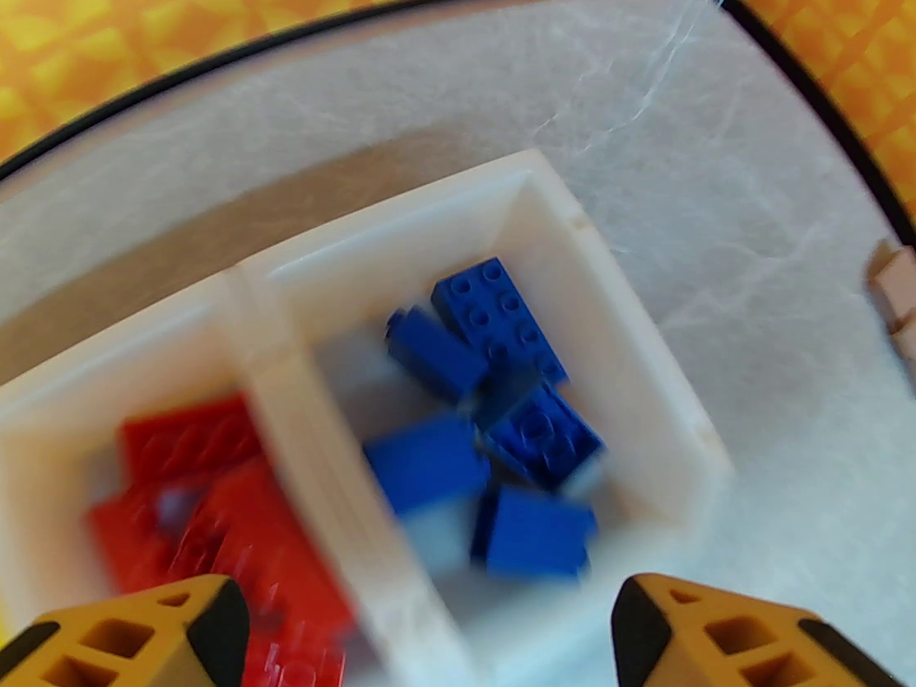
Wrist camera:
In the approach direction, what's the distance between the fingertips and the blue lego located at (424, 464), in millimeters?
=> 93 millimeters
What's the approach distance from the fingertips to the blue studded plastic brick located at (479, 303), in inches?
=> 6.0 inches
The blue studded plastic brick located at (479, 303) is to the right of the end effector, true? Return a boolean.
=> true
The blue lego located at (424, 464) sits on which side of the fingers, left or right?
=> right
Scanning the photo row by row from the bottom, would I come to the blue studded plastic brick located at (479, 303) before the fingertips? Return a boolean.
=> false
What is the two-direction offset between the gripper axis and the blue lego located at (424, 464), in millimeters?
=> 12 millimeters to the right, 53 millimeters down
